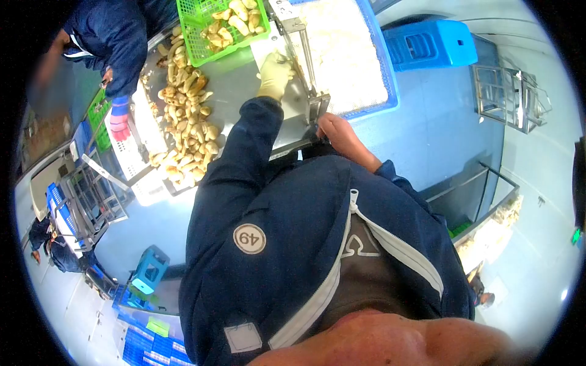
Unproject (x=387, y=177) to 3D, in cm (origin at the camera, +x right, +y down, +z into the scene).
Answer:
(16.6, -1.3, 34.8)

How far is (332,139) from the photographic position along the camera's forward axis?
0.39m

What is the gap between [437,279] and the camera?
0.12m

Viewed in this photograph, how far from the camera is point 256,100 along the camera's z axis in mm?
350

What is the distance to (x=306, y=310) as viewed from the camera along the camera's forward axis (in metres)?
0.12

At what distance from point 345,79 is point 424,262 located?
74.6 cm

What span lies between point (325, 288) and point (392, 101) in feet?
2.73

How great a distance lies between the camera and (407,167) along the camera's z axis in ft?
4.74

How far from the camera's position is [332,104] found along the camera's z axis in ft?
2.34

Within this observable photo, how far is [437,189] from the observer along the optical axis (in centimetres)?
157.1

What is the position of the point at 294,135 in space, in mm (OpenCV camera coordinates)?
(-26, -148, 556)

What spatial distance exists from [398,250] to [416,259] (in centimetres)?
2.0

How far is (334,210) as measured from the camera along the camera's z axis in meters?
0.20

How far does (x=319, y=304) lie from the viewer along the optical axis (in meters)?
0.12

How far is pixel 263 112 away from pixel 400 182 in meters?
0.31

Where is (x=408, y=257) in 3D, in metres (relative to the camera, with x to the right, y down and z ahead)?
(0.088, 0.061, 0.131)
